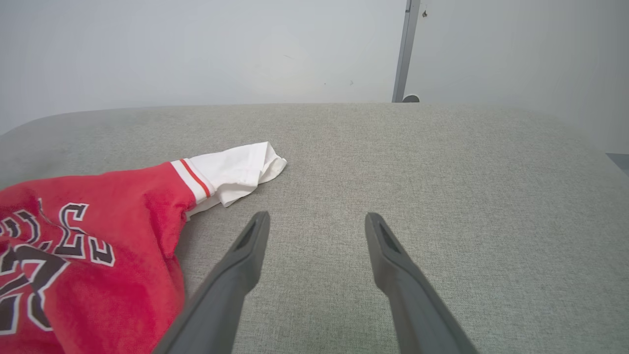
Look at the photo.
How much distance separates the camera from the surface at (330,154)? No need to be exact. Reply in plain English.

Seen from the camera, the surface at (330,154) lies at a depth of 0.28m.

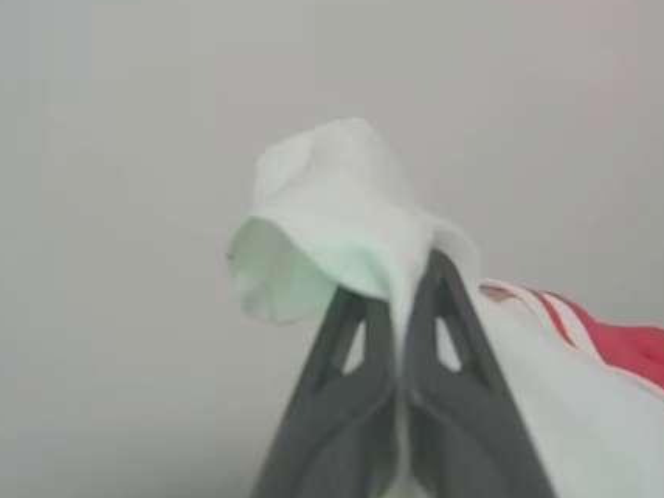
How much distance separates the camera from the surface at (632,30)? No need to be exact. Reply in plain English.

Seen from the camera, the surface at (632,30) lies at a depth of 0.47m.

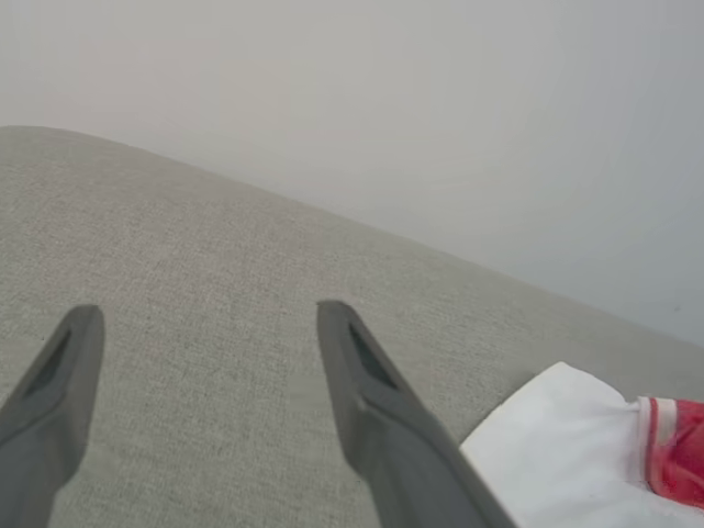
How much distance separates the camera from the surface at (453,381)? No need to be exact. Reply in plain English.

Seen from the camera, the surface at (453,381) lies at a depth of 0.31m.

